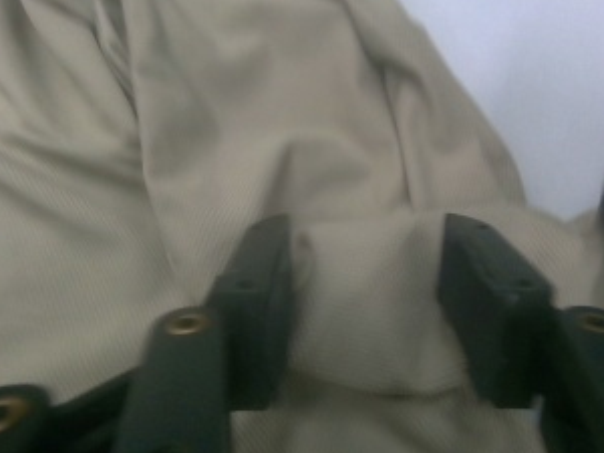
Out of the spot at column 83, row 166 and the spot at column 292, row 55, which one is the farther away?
spot at column 292, row 55
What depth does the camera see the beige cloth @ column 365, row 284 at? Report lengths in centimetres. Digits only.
9.7
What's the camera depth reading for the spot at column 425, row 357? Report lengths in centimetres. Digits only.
9.1
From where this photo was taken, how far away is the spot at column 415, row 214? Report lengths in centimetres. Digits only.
10.8
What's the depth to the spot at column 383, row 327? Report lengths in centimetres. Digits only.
9.4
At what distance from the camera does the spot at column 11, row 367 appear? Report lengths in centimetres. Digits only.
10.1
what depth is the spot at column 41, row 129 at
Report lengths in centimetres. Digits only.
12.3
